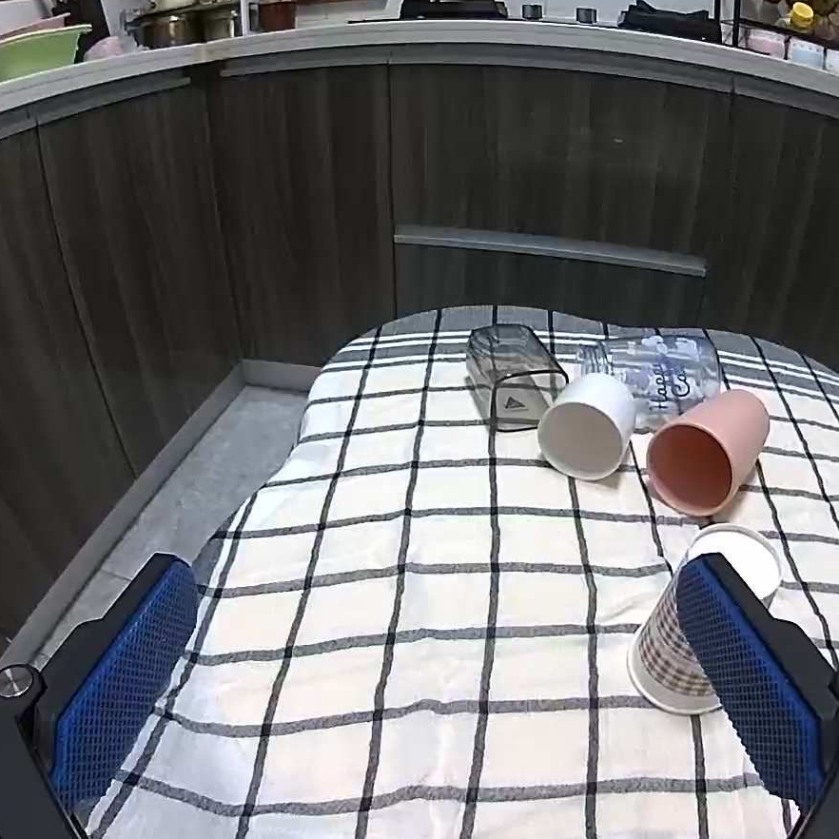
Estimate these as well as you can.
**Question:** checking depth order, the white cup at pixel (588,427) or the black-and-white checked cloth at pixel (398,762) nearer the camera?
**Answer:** The black-and-white checked cloth.

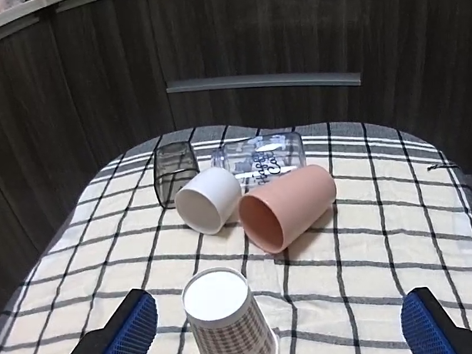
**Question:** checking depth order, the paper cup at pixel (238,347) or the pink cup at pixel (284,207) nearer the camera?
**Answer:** The paper cup.

